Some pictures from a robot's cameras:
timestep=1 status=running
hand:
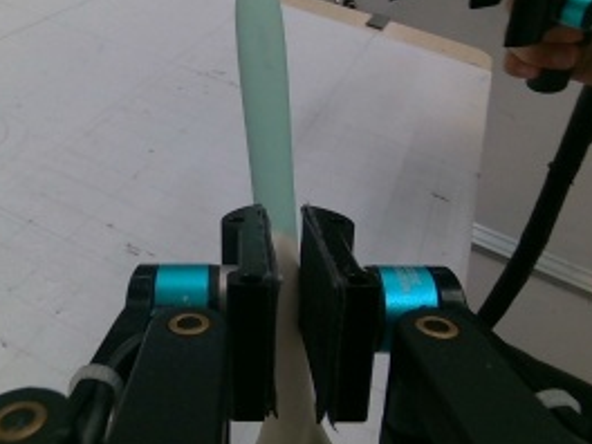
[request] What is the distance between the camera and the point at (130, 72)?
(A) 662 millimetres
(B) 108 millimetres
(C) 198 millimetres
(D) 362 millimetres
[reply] D
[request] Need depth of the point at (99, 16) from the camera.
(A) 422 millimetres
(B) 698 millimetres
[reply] A
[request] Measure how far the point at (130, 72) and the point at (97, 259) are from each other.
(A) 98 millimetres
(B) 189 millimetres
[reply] B
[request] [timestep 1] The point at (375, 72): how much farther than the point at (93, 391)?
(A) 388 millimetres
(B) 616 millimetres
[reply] A
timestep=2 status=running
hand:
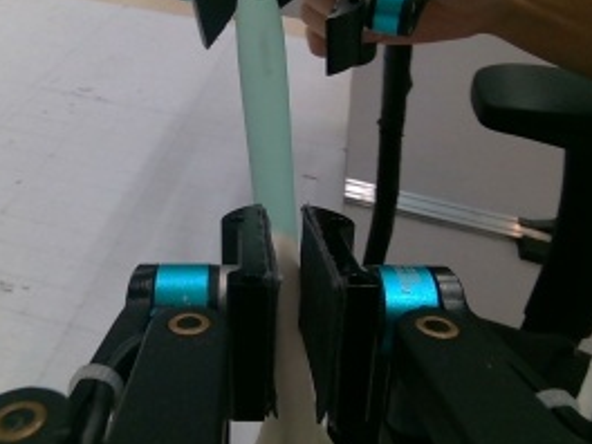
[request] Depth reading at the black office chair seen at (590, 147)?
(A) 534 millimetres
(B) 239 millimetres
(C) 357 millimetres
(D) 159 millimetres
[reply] C
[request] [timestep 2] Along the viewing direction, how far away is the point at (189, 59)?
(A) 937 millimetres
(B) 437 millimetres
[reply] B
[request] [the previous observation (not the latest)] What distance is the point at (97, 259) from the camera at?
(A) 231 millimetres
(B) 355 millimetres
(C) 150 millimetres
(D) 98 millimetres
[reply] A
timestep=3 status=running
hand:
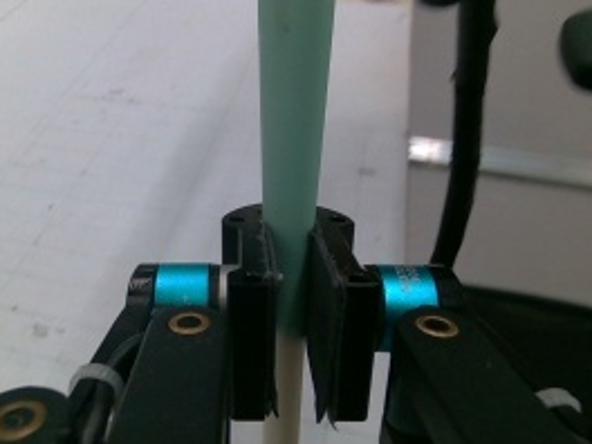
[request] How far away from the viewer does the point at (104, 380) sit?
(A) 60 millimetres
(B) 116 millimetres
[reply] A
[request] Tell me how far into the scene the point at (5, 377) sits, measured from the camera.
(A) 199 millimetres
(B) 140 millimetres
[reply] A
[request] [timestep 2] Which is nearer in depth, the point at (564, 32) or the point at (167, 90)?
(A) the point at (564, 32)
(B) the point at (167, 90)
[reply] A
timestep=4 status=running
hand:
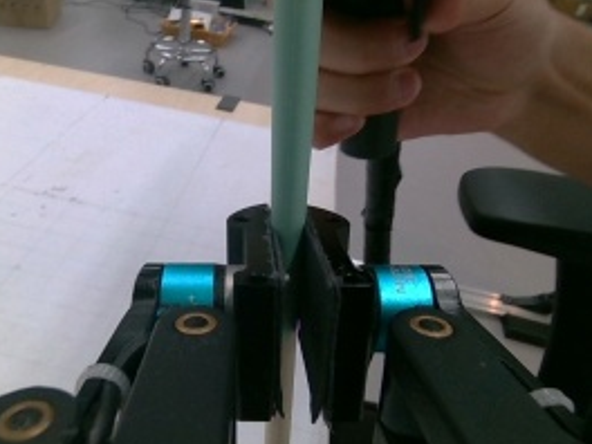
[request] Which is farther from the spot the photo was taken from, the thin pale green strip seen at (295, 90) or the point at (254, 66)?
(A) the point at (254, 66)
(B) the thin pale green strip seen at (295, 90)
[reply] A
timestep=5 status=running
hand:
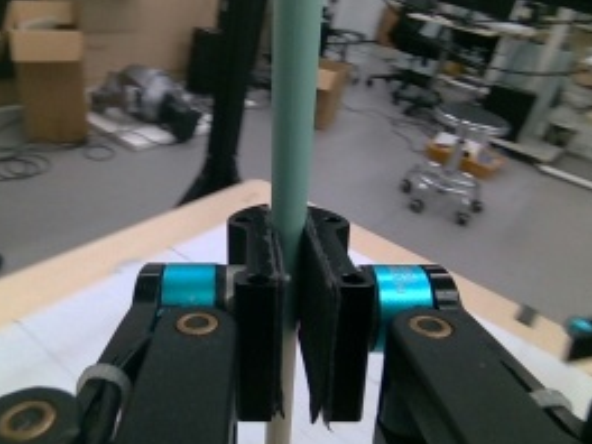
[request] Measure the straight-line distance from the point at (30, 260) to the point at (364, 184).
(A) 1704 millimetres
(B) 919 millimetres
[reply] A
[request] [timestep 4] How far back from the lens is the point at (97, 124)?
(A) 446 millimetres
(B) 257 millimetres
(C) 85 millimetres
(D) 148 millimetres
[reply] A
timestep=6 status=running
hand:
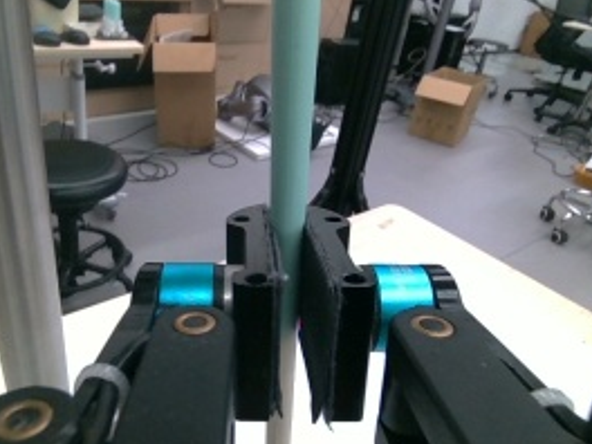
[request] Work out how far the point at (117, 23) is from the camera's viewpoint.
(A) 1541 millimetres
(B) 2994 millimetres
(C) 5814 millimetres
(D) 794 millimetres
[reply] A
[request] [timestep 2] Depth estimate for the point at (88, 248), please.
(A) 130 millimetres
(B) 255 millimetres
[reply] B
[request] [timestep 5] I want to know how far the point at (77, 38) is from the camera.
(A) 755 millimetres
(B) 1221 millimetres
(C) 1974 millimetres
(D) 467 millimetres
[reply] C
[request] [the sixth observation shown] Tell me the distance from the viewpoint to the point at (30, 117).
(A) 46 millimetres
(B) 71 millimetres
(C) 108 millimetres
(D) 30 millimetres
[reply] C
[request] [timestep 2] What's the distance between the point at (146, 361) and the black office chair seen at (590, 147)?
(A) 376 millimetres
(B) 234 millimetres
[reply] A
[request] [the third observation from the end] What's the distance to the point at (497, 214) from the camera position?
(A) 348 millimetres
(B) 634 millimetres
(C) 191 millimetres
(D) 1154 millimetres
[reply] A
